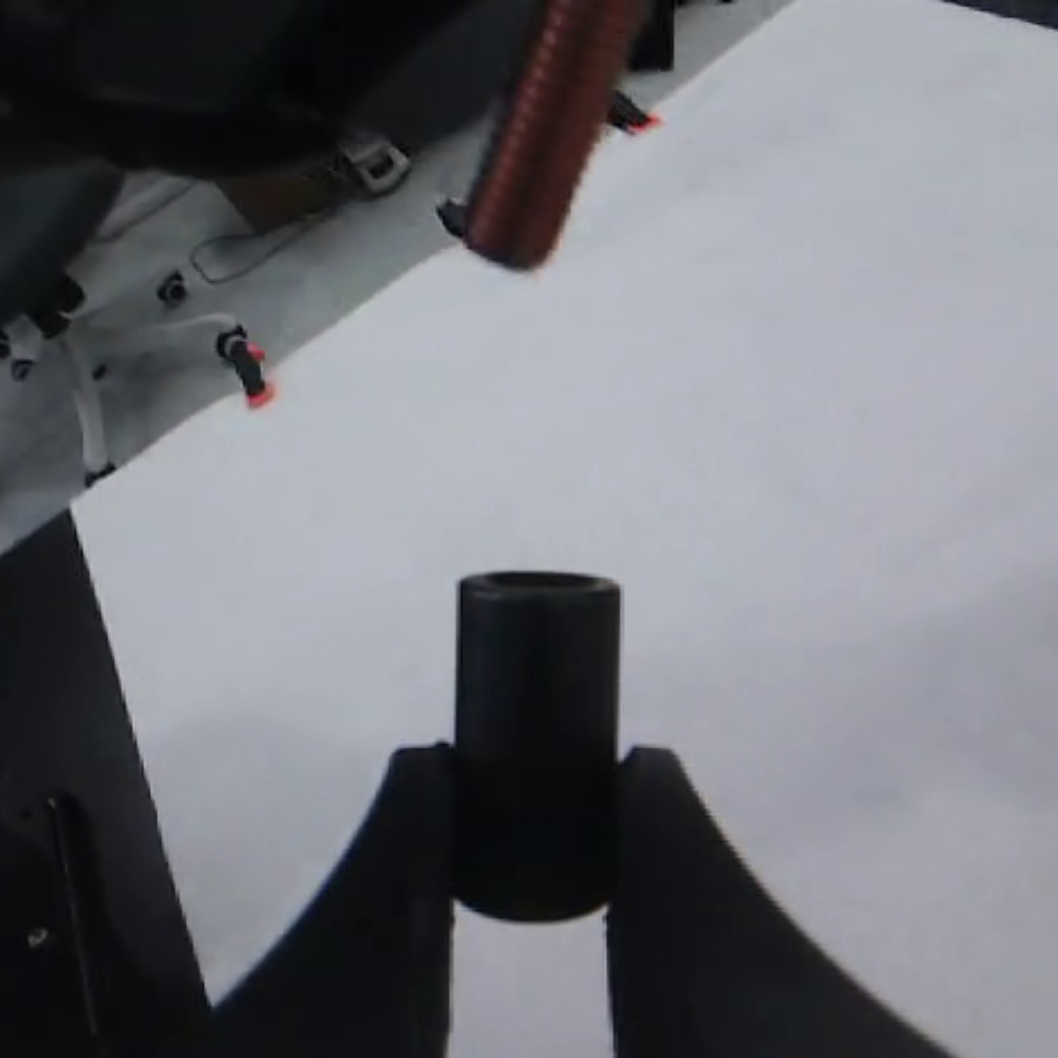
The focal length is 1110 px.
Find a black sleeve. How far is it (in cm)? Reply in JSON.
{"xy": [537, 728], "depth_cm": 10.8}
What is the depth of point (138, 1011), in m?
0.431
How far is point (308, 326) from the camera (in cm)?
232.7
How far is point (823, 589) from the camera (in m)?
0.436
